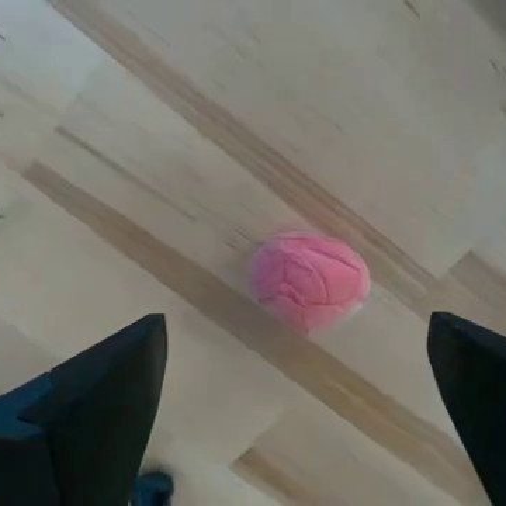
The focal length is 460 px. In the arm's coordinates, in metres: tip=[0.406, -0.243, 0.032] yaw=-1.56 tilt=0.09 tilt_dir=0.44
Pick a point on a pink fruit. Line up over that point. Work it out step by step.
Pink fruit: pixel (309, 271)
Going straight down, the gripper lands at: (302, 300)
Offset right in the image ~ 0.002 m
Offset up in the image ~ 0.009 m
Image right, in the arm's axes = (cos(yaw), sin(yaw)) = (cos(-1.56), sin(-1.56)) = (0.011, -1.000)
Image up, in the arm's axes = (-sin(yaw), cos(yaw)) = (1.000, 0.011)
Move = offset right * image right + offset up * image up = 0.002 * (0.011, -1.000) + 0.009 * (1.000, 0.011) = (0.009, -0.002) m
Goal = tip + move = (0.406, -0.243) + (0.009, -0.002) = (0.415, -0.245) m
Distance to move = sqrt(0.009**2 + (-0.002)**2) = 0.009 m
Lined up to begin with (within 0.02 m)? 0.009 < 0.02, so yes
